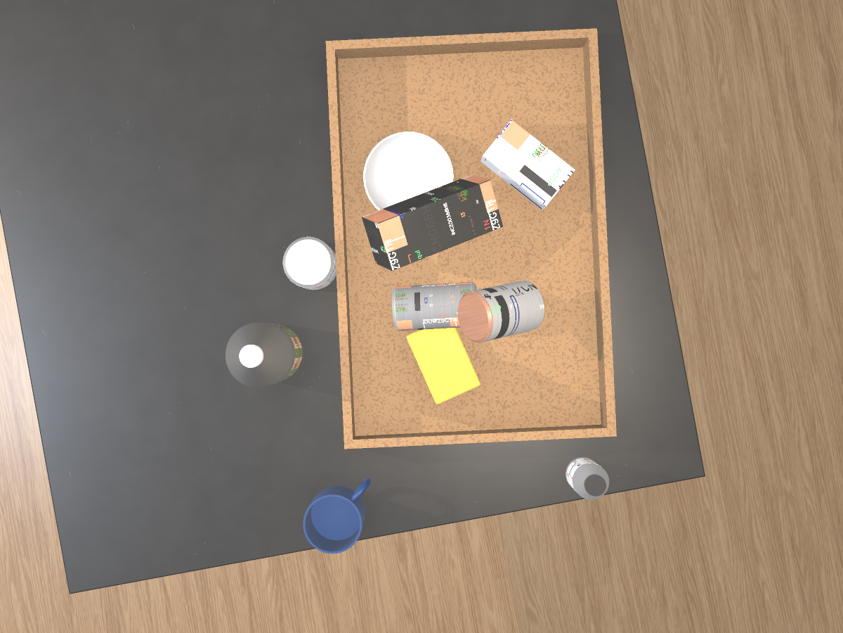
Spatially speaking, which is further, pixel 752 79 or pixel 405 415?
pixel 752 79

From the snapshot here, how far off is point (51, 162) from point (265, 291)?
0.38 metres

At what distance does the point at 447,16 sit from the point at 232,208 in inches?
17.27

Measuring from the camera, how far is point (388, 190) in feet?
6.92

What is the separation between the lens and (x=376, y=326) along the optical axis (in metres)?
2.11

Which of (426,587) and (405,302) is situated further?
(426,587)

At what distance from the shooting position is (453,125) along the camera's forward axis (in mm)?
2115

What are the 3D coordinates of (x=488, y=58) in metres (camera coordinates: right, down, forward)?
(0.102, -0.393, 2.116)

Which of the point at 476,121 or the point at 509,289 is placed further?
the point at 476,121

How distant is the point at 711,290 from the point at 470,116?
3.378 feet

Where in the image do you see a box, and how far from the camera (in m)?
[527, 164], 2.043 m

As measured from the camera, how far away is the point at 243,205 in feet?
6.95

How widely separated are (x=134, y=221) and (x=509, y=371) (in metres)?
0.61

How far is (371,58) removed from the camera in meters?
2.12

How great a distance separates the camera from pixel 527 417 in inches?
83.11

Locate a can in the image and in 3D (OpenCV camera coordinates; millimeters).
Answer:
(501,311), at (112, -7, 1954)

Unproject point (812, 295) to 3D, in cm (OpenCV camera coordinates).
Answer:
(83.1, -4.6, 295.4)

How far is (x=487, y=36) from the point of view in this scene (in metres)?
2.04

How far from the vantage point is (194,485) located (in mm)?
2113
